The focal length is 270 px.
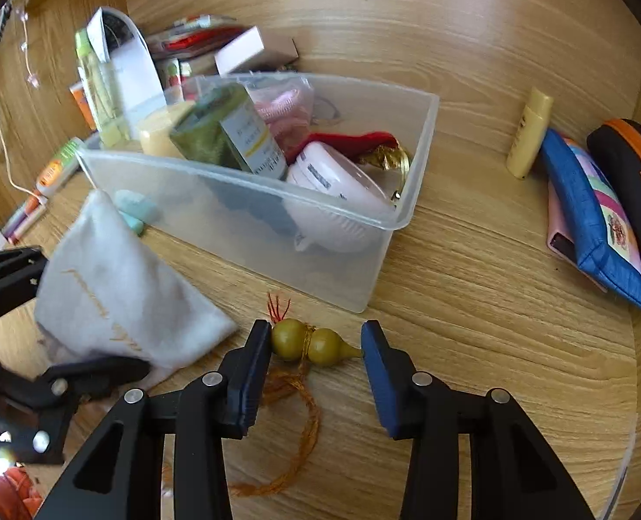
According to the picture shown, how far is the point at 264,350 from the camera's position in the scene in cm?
9.4

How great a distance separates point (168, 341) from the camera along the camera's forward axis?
0.352 feet

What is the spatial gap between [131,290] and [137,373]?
40 mm

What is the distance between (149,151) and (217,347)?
0.15 m

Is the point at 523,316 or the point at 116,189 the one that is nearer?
the point at 523,316

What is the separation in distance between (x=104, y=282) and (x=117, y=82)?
36.5cm

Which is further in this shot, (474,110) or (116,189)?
(474,110)

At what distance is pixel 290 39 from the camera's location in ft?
0.82

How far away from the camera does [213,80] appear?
226 millimetres

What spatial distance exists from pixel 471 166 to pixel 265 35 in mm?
261

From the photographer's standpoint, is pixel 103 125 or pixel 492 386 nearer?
pixel 492 386

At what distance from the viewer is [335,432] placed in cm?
10.2

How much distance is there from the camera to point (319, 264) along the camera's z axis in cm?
11.6

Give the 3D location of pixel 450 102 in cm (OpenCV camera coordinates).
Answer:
(15.0, -18.1, 24.5)

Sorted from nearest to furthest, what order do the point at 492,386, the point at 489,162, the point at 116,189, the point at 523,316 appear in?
the point at 492,386 → the point at 523,316 → the point at 116,189 → the point at 489,162

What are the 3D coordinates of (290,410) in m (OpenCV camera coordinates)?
(-0.013, 0.069, 0.109)

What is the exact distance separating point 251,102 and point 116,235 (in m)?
0.09

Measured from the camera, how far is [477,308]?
13.8 cm

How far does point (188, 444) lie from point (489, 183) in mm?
286

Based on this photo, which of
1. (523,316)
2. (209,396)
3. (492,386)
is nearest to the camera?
(209,396)

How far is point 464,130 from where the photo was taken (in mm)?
260

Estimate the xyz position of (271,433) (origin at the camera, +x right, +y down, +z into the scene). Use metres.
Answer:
(-0.022, 0.079, 0.102)

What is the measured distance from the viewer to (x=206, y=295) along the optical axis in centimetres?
14.8
